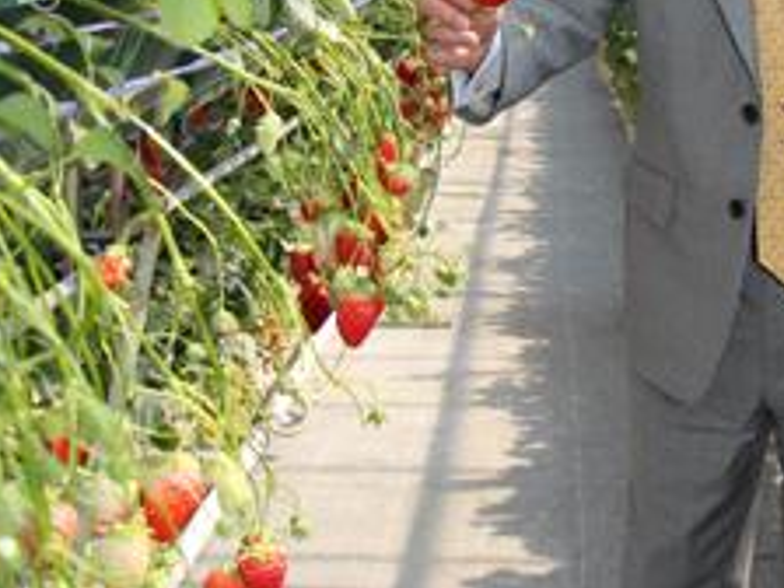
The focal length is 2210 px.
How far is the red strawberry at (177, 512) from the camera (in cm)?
119.0
